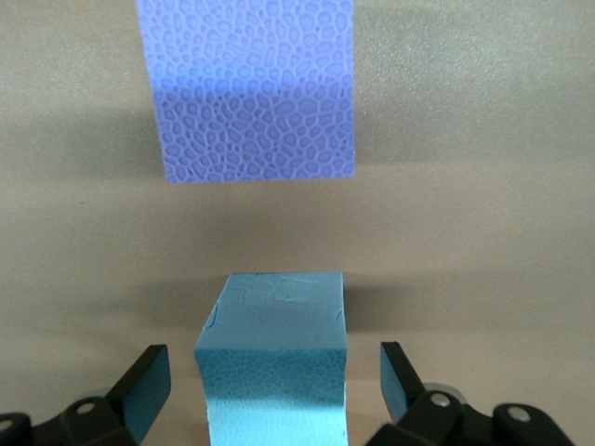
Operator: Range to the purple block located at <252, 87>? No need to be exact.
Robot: 10 cm
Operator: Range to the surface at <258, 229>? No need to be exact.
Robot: 18 cm
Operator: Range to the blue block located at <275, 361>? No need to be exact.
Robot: 13 cm
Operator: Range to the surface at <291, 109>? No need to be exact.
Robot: 10 cm
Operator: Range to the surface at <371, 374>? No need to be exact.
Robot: 20 cm
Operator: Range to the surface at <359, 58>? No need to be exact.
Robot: 15 cm
